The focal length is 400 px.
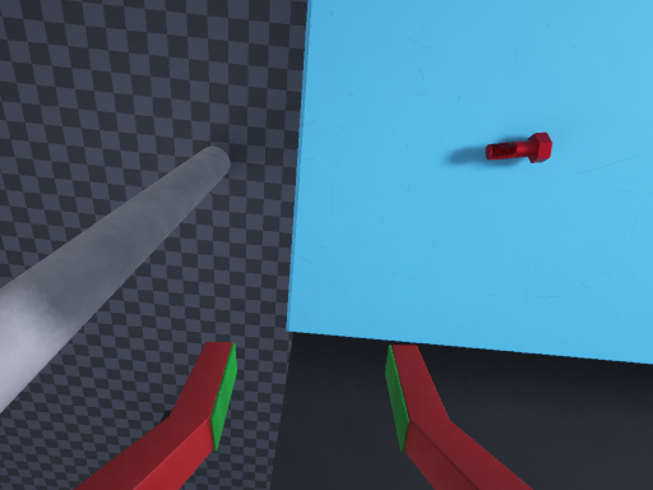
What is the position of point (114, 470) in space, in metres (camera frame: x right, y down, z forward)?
(-0.043, 0.045, 0.080)

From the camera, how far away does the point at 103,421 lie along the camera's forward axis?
156.7 centimetres

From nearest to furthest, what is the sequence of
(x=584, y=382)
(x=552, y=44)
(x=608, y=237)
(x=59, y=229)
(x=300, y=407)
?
(x=552, y=44) < (x=608, y=237) < (x=300, y=407) < (x=584, y=382) < (x=59, y=229)

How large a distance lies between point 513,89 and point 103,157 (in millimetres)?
1191

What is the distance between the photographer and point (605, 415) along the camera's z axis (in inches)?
21.15

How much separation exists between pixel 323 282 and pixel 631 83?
0.18 m

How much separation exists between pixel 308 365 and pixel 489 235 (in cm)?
41.0

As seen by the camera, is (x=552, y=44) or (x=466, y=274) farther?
(x=466, y=274)

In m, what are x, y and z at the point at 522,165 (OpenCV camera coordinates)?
(0.098, -0.040, 0.201)

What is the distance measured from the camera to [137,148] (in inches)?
43.74

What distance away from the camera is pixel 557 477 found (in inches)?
17.53

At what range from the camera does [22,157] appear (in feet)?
3.70

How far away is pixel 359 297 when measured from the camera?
235 mm

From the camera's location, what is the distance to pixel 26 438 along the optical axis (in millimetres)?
1616

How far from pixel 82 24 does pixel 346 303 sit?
1.13 metres

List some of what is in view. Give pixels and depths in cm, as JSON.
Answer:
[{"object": "bolt", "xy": [528, 147], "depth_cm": 18.7}]

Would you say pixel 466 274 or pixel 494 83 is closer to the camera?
pixel 494 83

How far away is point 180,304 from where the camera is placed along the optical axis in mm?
1327
